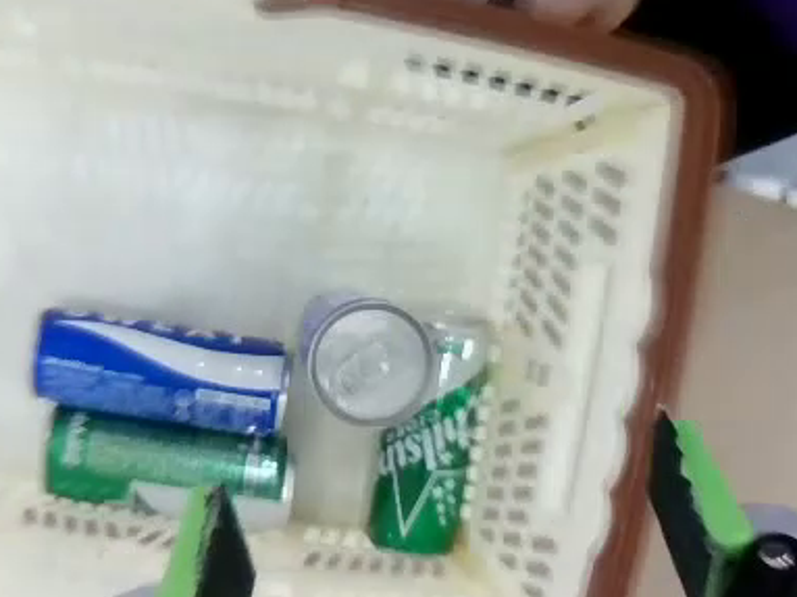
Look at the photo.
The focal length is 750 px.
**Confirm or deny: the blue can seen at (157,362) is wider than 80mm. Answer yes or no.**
no

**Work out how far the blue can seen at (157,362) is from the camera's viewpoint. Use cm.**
35.9cm

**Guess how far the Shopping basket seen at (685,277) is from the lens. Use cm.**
24.0cm

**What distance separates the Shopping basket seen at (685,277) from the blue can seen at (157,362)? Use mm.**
251mm

